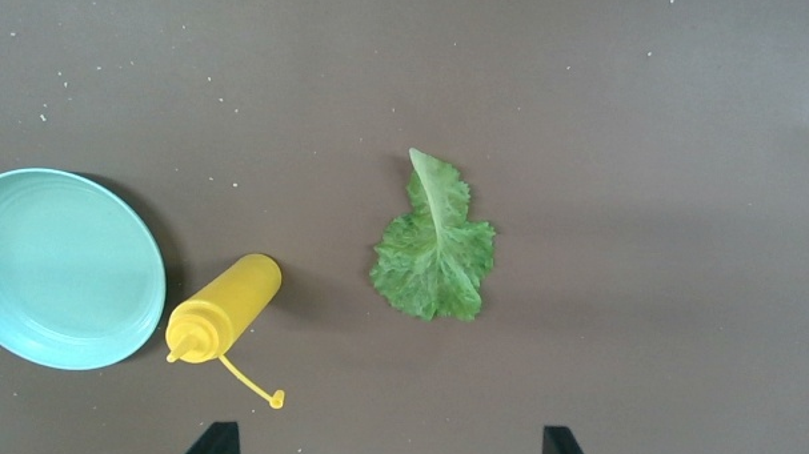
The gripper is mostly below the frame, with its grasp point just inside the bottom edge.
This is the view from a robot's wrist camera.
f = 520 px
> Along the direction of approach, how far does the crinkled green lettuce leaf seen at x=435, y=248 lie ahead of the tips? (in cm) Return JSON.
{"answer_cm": 32.0}
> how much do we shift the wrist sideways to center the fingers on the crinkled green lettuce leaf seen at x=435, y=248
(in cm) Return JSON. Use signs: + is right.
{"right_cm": 1.9}
